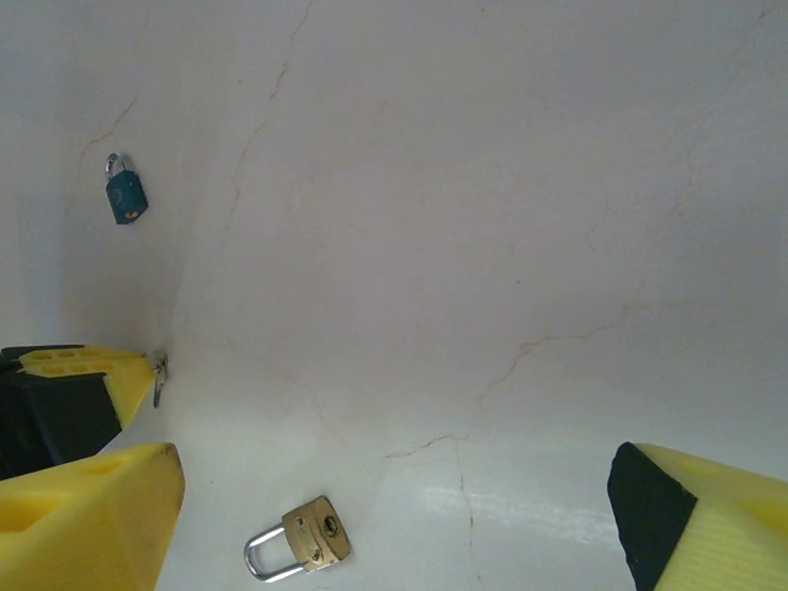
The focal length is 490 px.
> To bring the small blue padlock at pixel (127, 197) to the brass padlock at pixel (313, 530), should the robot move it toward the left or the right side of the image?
right
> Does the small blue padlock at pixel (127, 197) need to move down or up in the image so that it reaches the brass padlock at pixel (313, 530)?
down
